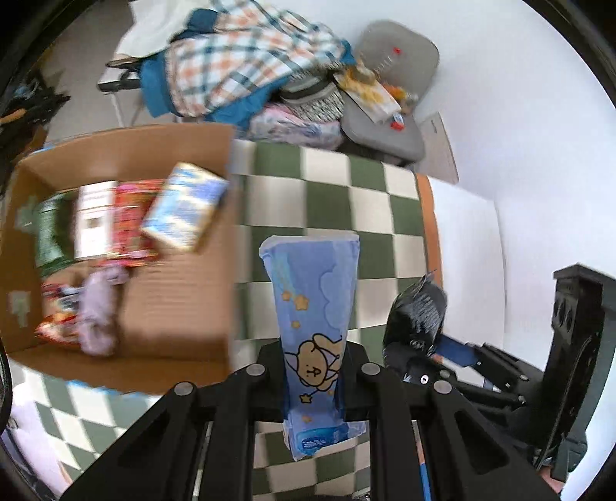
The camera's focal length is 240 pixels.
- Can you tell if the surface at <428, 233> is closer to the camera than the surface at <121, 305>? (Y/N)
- N
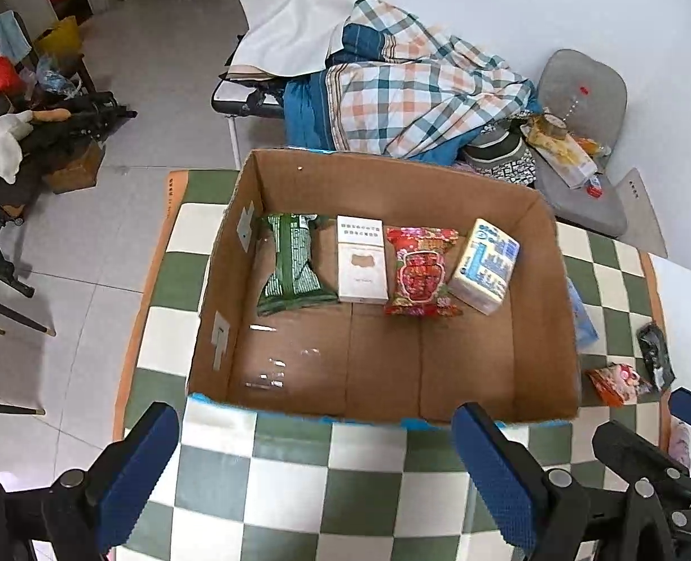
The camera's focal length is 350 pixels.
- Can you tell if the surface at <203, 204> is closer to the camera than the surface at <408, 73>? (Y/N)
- Y
